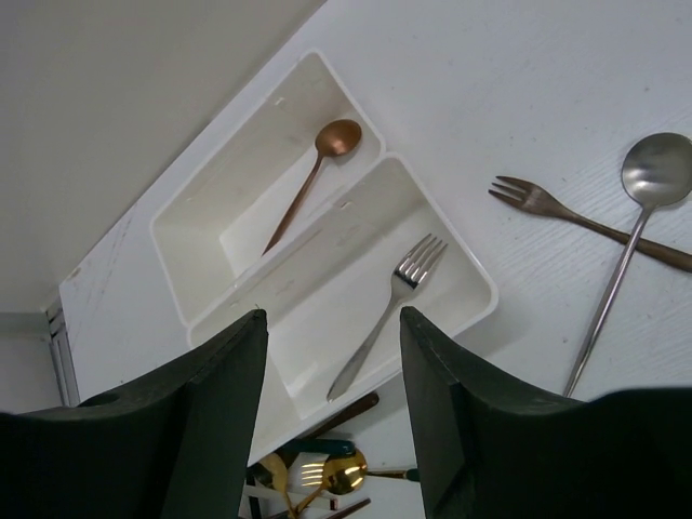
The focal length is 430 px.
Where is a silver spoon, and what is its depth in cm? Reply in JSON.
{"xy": [656, 168], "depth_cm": 30.6}
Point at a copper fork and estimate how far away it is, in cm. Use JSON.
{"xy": [527, 197], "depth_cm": 35.5}
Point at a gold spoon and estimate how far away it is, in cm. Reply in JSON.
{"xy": [340, 476], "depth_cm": 41.1}
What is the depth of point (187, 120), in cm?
57.4
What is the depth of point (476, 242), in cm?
37.7
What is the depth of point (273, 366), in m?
0.462
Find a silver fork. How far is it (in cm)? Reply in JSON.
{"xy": [414, 267], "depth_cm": 39.1}
